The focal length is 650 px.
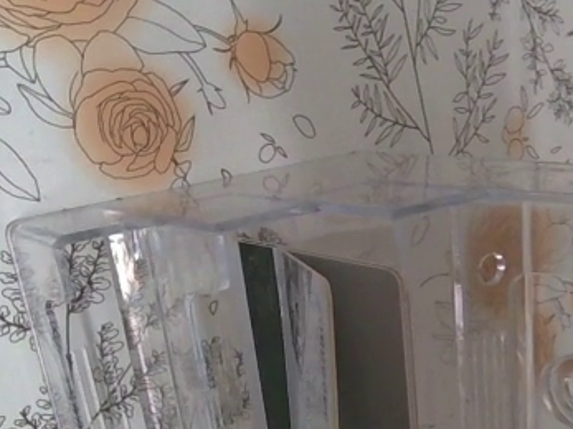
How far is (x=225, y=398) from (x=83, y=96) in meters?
0.084

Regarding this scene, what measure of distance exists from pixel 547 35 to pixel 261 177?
0.124 metres

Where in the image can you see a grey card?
(375, 383)

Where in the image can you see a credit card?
(312, 367)

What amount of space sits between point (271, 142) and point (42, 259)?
6.7 centimetres

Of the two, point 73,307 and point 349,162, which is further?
point 349,162

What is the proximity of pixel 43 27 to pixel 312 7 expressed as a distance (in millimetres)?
71

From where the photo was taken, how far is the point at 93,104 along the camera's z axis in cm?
15.9

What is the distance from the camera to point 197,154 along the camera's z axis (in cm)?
17.2

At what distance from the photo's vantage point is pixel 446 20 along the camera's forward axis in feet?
0.677

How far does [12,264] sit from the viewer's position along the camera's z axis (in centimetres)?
15.4

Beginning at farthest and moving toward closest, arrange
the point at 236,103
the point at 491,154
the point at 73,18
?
1. the point at 491,154
2. the point at 236,103
3. the point at 73,18

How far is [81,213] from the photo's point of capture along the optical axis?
0.160 m

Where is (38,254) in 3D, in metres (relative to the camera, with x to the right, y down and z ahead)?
(-0.059, 0.010, 0.157)

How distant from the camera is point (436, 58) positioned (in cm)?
20.6

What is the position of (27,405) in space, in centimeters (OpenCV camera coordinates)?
(-6.4, 4.7, 15.8)

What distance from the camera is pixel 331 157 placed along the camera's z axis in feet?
0.629

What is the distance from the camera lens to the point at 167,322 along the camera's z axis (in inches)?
6.69

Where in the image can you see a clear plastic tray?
(540,284)

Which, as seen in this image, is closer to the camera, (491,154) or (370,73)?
(370,73)
